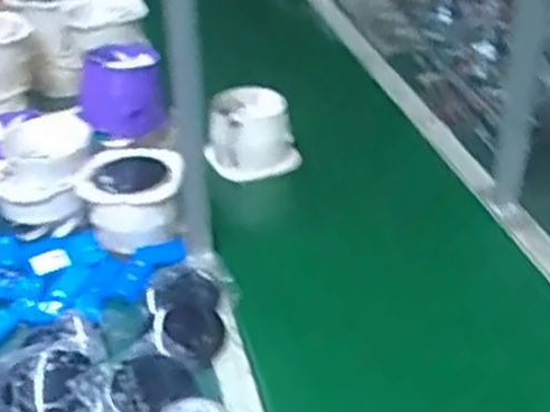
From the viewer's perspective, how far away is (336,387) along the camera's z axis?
3.996ft

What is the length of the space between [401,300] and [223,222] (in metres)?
0.305

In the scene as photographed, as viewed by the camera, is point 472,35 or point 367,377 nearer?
point 367,377

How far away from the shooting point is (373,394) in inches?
46.76

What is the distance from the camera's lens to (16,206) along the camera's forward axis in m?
1.157

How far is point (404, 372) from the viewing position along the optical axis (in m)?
1.157

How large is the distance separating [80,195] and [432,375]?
0.545 metres

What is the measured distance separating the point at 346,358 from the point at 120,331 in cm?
38.2

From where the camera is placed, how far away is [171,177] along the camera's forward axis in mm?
1153

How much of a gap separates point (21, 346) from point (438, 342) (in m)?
0.549

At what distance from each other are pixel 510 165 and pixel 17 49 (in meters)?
0.850

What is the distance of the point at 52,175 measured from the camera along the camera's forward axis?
3.761ft

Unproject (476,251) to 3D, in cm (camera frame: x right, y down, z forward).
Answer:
(27.0, 6.1, 111.9)

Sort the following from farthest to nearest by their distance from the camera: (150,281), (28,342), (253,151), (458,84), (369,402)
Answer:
(458,84) > (253,151) > (369,402) > (150,281) > (28,342)

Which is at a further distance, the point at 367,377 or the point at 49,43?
the point at 49,43

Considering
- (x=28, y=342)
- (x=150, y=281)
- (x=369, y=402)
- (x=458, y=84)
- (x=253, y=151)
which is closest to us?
(x=28, y=342)

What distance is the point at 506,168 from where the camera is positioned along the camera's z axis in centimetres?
127.0

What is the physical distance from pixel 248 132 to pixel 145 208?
0.278 m

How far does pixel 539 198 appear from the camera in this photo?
4.136 feet

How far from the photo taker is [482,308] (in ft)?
3.578

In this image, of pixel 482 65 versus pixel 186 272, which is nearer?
pixel 186 272

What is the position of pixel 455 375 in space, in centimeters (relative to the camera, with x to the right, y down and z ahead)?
(23.6, 22.3, 109.5)

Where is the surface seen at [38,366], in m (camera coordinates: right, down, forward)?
(-0.275, 0.187, 0.942)
